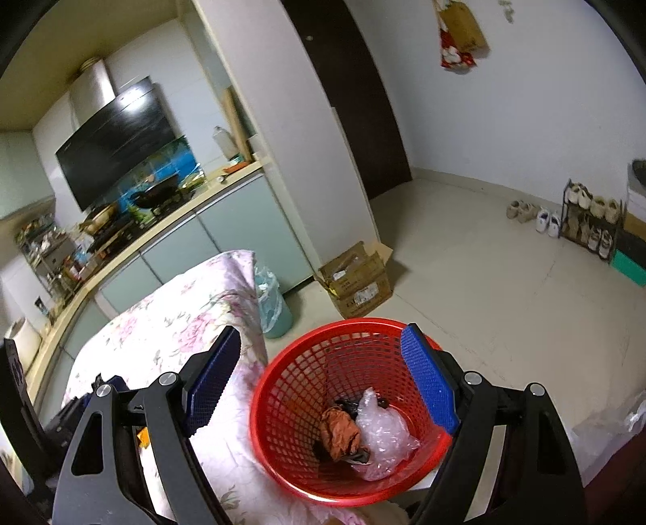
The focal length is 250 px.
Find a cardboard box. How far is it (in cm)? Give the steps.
Position in the image: (355, 281)
Endpoints: (330, 299), (387, 261)
Span in the image = √((387 - 330)² + (299 - 261)²) = 69 px
Actual span ≈ 30.2 cm
Distance = focal length × actual span / span in the image = 250 × 30.2 / 69 = 109.4 cm
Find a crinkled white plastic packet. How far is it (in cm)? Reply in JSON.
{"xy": [389, 440], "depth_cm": 24.0}
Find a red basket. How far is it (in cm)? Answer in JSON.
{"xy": [335, 362], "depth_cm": 29.9}
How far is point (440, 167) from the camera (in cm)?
185.6
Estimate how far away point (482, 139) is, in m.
1.304
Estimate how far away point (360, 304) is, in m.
1.110
